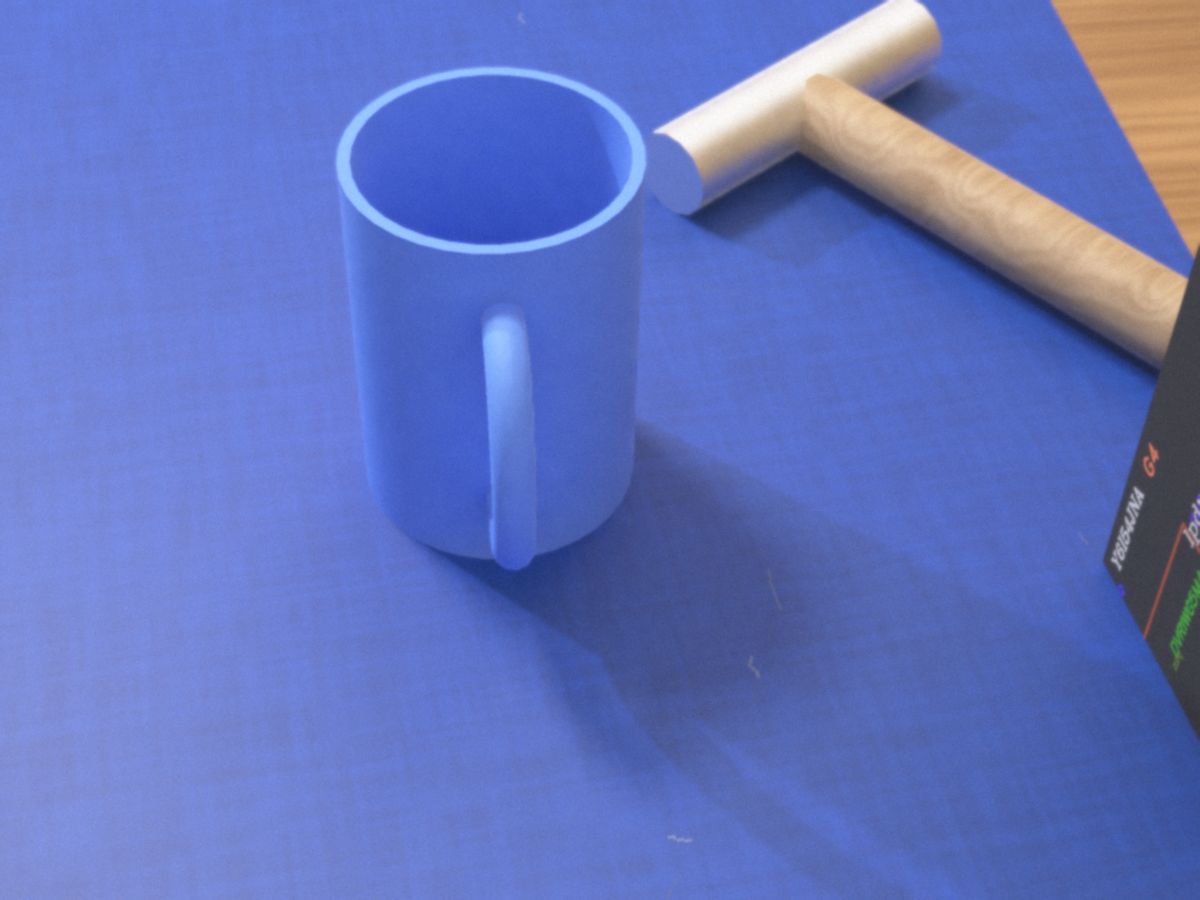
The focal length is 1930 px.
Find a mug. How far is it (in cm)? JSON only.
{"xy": [495, 306], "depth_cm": 42.3}
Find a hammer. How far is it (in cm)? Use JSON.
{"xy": [911, 174], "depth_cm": 56.6}
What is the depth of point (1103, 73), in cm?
64.0
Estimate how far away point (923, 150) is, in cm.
56.7
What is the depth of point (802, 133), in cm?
58.9
